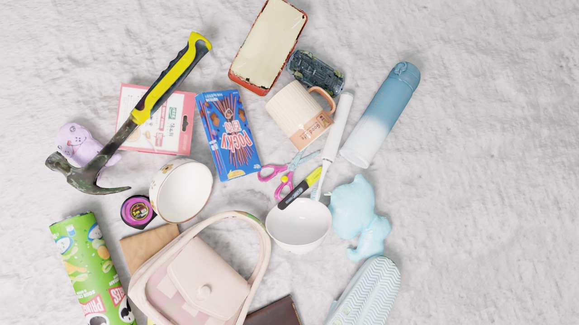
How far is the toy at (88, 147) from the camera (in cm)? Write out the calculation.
Endpoints: (60, 127), (111, 166)
True size ≈ 10.9 cm
Size in pixels = √((111 - 60)² + (166 - 127)²) = 64 px
Focal length ≈ 420 px
Depth = focal length · true size / size in pixels = 420 · 10.9 / 64 = 71.5 cm
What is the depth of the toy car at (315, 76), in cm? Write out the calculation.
Endpoints: (290, 56), (342, 90)
True size ≈ 11.9 cm
Size in pixels = √((342 - 290)² + (90 - 56)²) = 62 px
Depth = focal length · true size / size in pixels = 420 · 11.9 / 62 = 80.6 cm
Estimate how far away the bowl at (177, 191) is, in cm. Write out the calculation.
Endpoints: (180, 158), (180, 223)
True size ≈ 11.1 cm
Size in pixels = 223 - 158 = 65 px
Depth = focal length · true size / size in pixels = 420 · 11.1 / 65 = 71.7 cm
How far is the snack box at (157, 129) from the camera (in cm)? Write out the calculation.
Endpoints: (116, 115), (193, 125)
True size ≈ 13.5 cm
Size in pixels = √((193 - 116)² + (125 - 115)²) = 78 px
Depth = focal length · true size / size in pixels = 420 · 13.5 / 78 = 72.7 cm
